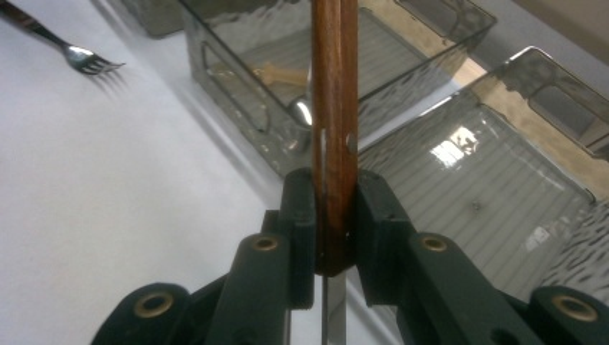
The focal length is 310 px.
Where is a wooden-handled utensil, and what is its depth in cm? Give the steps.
Position in the image: (333, 108)
Edge pixels: (313, 138), (356, 138)
Size in pixels = 356 − 313 = 43 px
Actual size ≈ 1.2 cm
Depth = focal length × actual size / size in pixels = 310 × 1.2 / 43 = 8.7 cm
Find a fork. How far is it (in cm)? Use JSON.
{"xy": [79, 56], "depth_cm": 27.6}
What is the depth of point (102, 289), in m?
0.19
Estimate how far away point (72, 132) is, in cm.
24.0
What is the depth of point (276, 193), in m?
0.25
